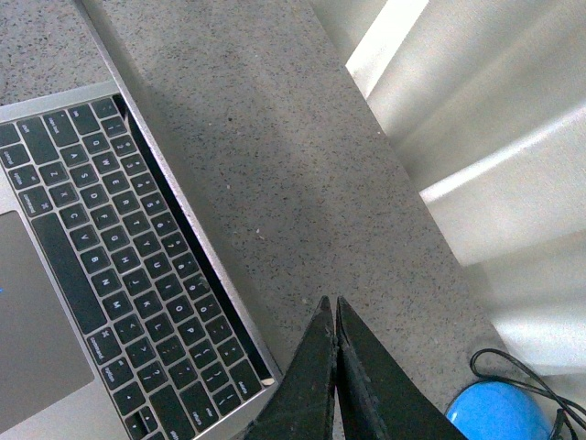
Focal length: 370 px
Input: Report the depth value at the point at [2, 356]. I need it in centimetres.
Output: 23.4 cm.
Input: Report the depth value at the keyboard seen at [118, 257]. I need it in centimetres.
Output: 27.4 cm.
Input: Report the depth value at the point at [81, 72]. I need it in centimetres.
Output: 32.0 cm.
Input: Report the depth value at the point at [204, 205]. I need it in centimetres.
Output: 31.5 cm.
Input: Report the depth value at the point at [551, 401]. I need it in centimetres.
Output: 33.9 cm.
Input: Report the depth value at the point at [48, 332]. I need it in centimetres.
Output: 24.5 cm.
